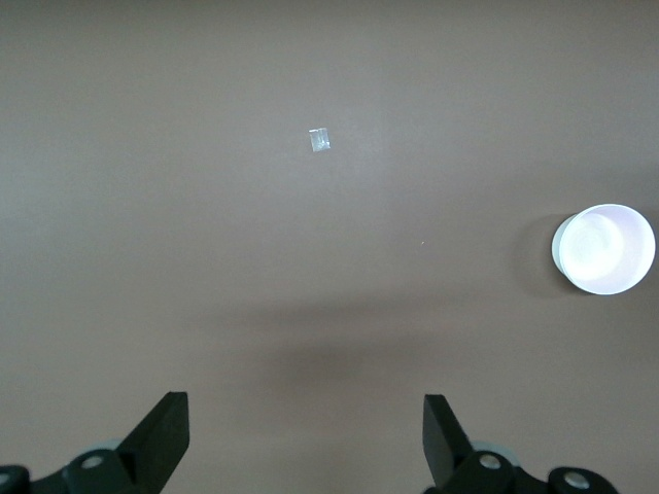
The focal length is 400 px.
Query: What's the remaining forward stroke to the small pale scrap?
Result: approx. 39.3 centimetres
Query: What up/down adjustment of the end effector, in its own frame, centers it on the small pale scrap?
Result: 18.4 centimetres up
